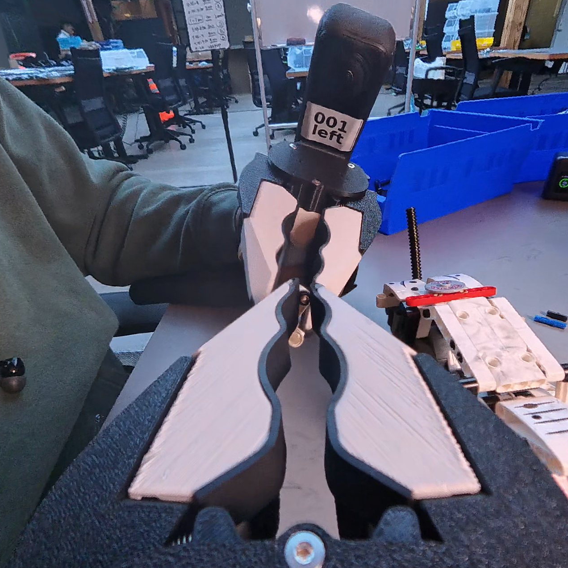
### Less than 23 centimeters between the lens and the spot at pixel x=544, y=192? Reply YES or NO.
NO

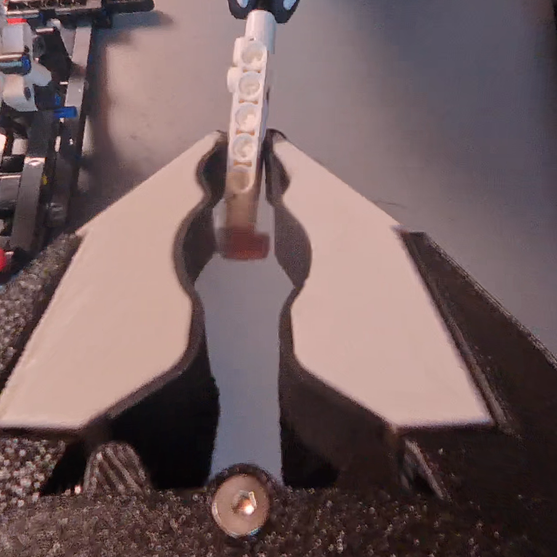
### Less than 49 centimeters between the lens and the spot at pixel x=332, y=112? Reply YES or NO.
YES

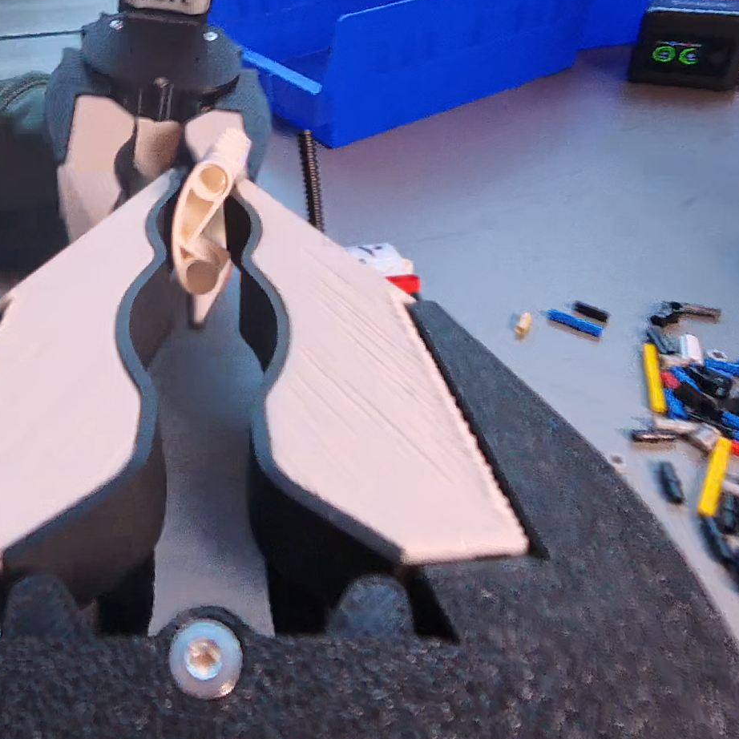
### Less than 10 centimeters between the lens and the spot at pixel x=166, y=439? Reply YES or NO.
NO

